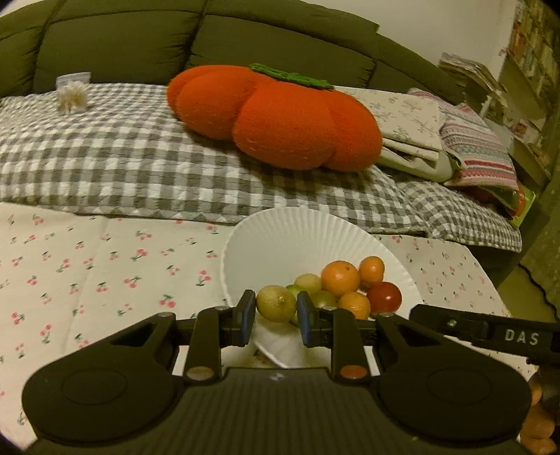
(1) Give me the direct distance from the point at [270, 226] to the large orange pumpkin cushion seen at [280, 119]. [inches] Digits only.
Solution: 4.8
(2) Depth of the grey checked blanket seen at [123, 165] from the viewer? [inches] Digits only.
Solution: 10.2
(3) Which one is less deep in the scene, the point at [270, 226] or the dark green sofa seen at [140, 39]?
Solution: point at [270, 226]
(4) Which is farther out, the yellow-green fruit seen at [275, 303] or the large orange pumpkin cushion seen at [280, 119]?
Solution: large orange pumpkin cushion
